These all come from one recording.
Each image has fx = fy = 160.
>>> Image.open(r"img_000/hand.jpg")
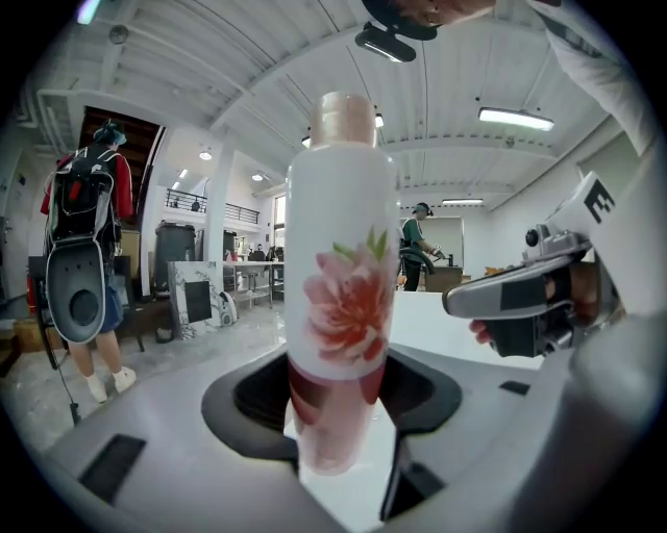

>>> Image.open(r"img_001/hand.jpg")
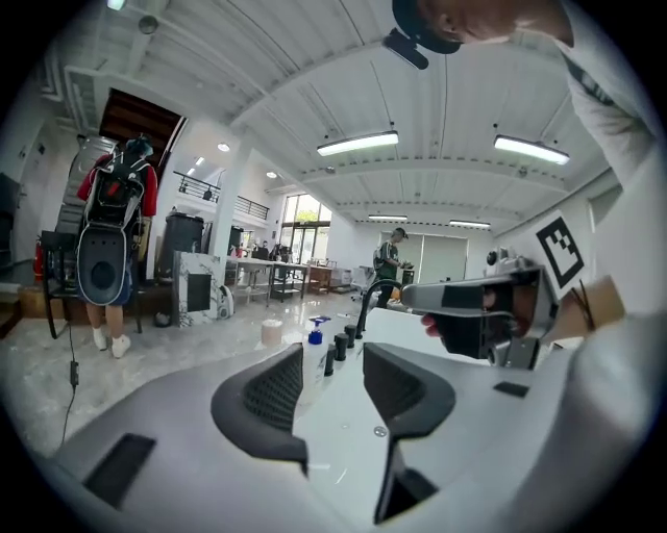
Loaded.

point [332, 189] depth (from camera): 4.10 m
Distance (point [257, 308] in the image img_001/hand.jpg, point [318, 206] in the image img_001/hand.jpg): 4.04 m
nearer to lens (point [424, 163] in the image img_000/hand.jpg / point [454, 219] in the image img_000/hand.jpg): point [424, 163] in the image img_000/hand.jpg
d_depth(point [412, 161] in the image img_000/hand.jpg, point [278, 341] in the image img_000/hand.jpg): 1.23 m
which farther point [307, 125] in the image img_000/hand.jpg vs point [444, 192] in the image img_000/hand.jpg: point [444, 192] in the image img_000/hand.jpg
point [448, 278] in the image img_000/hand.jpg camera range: 1.80 m
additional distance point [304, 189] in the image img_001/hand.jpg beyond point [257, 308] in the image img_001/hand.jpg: 1.09 m
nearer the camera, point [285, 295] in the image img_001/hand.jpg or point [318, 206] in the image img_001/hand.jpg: point [285, 295] in the image img_001/hand.jpg
